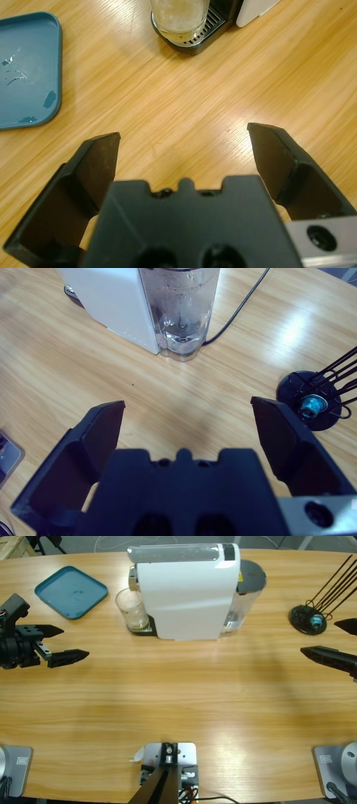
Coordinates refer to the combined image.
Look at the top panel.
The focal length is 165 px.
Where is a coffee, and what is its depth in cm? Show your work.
Position in the image: (181, 37)
Opposite edges: (155, 21), (205, 21)
Apparent size = 205 - 155 = 50 px
Real size ≈ 5.9 cm
Distance = focal length · real size / apparent size = 165 · 5.9 / 50 = 19.5 cm
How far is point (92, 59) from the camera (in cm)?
23.3
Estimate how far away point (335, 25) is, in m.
0.243
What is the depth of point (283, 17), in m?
0.243
